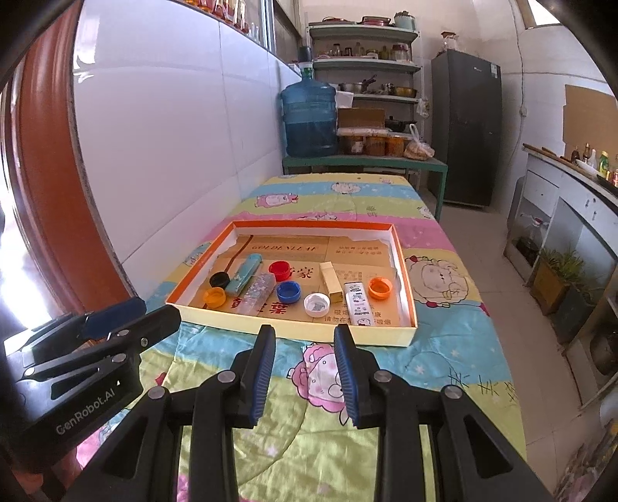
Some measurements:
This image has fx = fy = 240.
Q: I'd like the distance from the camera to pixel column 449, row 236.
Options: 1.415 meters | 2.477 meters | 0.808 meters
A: 1.415 meters
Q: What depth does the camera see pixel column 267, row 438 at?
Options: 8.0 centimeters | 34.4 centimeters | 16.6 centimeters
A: 16.6 centimeters
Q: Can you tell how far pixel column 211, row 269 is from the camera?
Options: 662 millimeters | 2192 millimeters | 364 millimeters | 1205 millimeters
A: 364 millimeters
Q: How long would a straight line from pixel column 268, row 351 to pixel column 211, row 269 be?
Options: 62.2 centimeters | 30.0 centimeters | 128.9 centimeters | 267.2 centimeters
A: 30.0 centimeters
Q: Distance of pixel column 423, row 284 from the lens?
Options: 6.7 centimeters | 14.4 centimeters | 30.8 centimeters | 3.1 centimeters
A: 30.8 centimeters
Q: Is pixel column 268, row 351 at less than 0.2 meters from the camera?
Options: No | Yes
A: Yes
